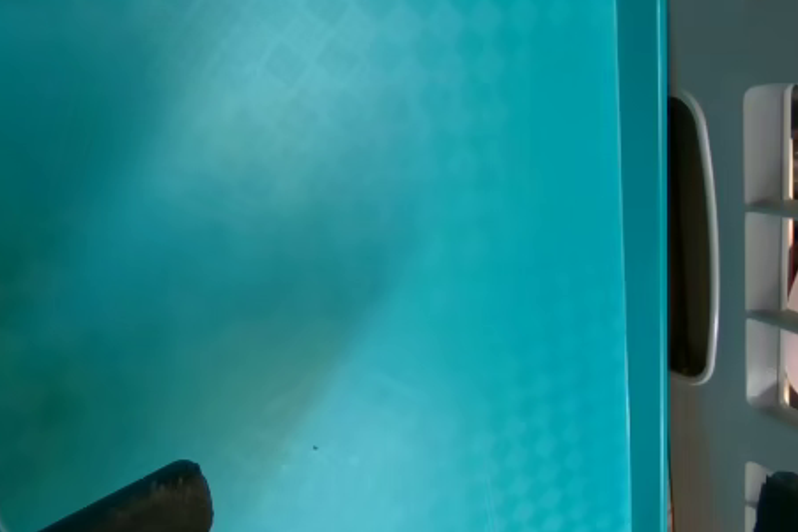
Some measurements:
- lateral gap from the fingertips to the teal tray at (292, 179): Left by 6.9 cm.
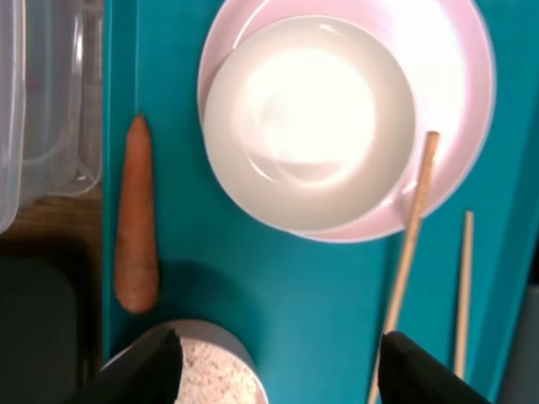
- lateral gap from the fingertips to the orange carrot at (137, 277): Left by 9.3 cm.
